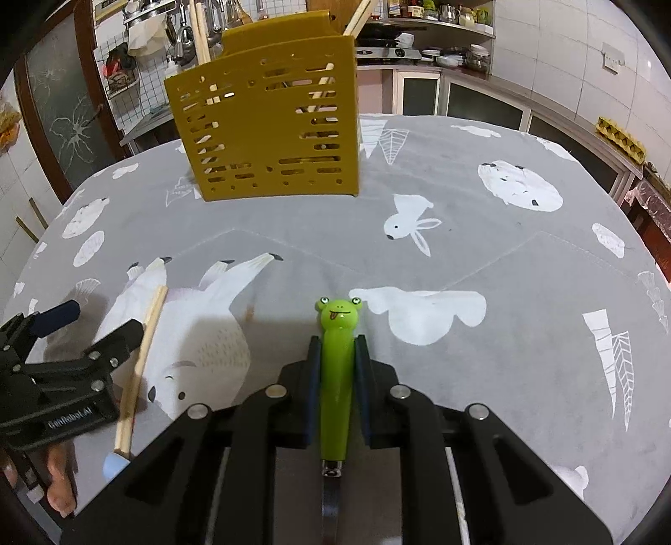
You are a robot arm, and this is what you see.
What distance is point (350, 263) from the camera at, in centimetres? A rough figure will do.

It's roughly 16 cm from the lens.

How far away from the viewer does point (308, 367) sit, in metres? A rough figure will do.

It's about 0.09 m away.

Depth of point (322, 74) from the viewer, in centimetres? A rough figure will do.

About 13 cm from the camera.

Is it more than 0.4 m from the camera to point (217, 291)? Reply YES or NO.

NO

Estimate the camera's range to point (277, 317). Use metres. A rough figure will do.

About 0.14 m.

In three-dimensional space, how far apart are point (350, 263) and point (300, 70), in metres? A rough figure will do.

That's roughly 0.14 m.

